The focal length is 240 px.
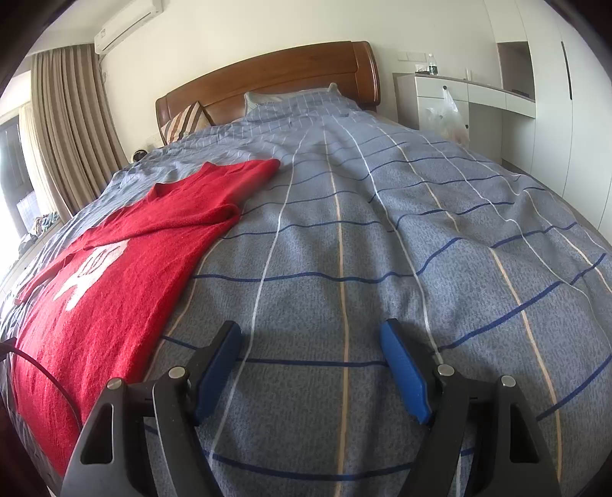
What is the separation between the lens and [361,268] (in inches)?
4.85

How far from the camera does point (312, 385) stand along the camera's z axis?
0.079 m

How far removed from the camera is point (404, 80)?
1.168 meters

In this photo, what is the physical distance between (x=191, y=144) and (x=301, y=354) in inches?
52.90

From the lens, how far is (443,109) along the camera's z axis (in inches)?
41.84

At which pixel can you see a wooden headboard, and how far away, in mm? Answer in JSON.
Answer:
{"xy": [274, 73], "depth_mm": 1261}

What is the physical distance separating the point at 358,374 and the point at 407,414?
2.5 cm

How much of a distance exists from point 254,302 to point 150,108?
7.809ft

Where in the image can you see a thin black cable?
(56, 382)

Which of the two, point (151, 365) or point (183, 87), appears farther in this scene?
point (183, 87)

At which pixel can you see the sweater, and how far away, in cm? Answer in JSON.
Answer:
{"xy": [115, 276], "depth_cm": 15.8}

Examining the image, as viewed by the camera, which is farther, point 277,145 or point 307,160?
point 277,145

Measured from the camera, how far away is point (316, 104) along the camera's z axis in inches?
43.97

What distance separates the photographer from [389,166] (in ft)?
0.734

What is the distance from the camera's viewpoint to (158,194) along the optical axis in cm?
37.0

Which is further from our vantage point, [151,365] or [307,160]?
[307,160]

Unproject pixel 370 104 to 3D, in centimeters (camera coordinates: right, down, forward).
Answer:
(43.9, -113.0, 137.3)

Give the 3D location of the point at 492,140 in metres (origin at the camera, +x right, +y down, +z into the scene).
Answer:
(1.599, -1.062, 1.377)

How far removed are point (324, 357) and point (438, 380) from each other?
4.5 centimetres

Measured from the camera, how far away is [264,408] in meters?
0.074

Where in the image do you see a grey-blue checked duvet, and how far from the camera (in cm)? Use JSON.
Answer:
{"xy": [381, 237], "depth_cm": 14.6}
